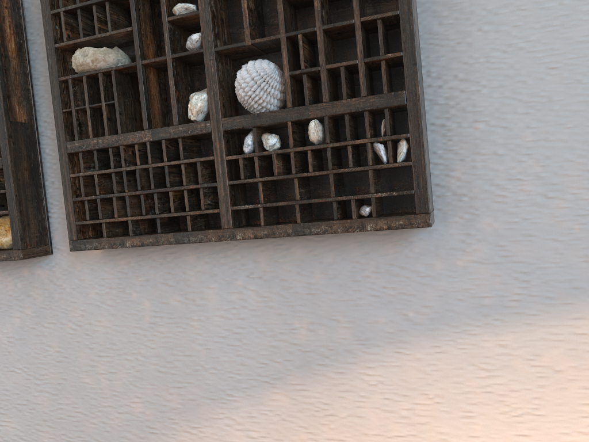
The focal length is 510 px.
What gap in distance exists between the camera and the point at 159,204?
2.10ft

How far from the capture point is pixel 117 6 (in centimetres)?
65

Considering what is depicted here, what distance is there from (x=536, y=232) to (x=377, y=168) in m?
0.19

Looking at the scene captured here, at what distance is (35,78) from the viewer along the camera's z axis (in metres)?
0.76

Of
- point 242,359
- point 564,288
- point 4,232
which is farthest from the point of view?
point 4,232

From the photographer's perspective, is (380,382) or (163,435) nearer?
(380,382)

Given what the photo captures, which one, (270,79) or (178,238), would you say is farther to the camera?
(178,238)

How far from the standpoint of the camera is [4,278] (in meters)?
0.79

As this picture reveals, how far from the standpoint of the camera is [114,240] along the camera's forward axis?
0.65 meters

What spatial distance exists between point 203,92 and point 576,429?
0.56 meters

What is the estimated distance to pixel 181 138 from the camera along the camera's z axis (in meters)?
0.62

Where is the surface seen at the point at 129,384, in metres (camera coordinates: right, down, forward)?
(-0.23, 0.24, 0.72)

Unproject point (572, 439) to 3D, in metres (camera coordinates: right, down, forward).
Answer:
(0.30, 0.24, 0.54)

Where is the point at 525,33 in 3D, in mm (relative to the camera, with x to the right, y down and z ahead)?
(248, -198, 549)

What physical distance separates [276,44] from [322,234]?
225mm

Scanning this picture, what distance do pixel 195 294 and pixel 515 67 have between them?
476 mm

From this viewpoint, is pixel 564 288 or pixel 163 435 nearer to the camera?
pixel 564 288

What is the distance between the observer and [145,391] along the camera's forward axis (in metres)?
0.71

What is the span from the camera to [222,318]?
673 mm

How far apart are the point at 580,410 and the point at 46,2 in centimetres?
80

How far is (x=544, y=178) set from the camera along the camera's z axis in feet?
1.79

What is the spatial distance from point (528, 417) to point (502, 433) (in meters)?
0.03

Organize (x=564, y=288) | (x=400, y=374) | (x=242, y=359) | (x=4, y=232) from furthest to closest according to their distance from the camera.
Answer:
1. (x=4, y=232)
2. (x=242, y=359)
3. (x=400, y=374)
4. (x=564, y=288)
